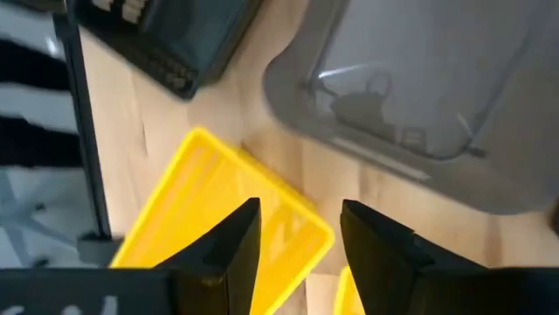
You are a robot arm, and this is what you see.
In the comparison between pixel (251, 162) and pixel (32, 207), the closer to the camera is pixel (251, 162).
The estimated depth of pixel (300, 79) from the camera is 22.0 cm.
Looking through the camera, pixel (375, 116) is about 21.0 cm away.
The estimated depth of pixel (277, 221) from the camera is 24.0 cm.
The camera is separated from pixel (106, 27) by 21.6 cm.
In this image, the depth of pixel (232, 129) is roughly 24.0 cm.
